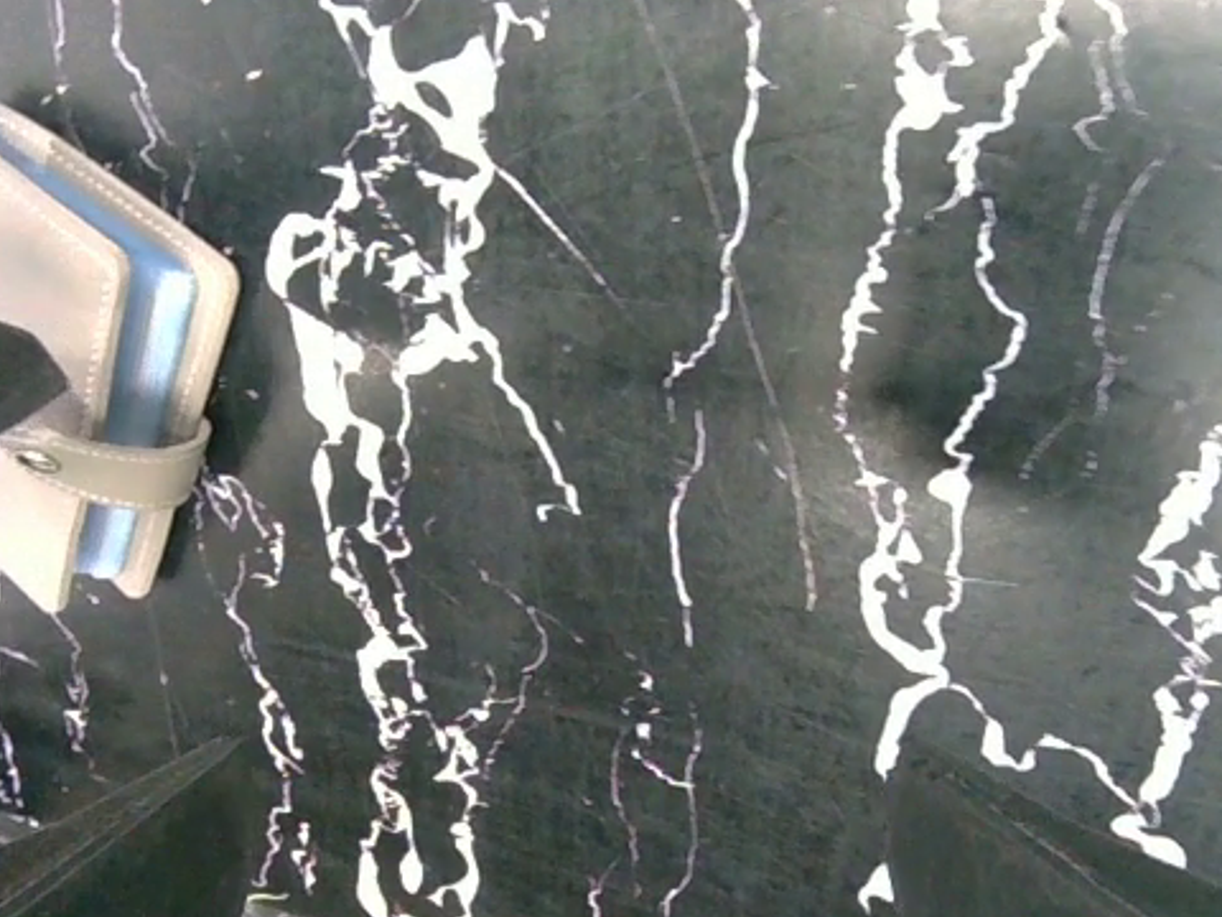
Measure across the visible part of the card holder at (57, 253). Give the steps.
Physical size ~ 11.1 cm
Edge pixels: (59, 610), (86, 158)
Size in the image = sqrt((86 - 59)**2 + (610 - 158)**2) = 453 px
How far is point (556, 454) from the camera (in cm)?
24.3
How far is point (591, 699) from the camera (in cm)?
26.8
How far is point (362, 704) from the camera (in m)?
0.299
